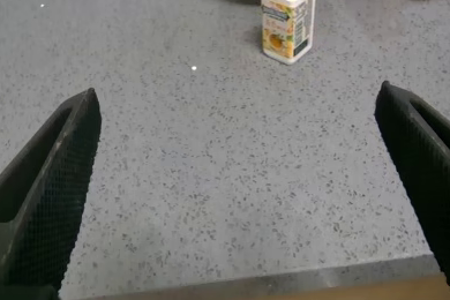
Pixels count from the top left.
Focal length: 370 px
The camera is 261 mm above the counter.
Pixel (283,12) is 64 mm above the counter.
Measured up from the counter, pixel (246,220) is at 0 mm.
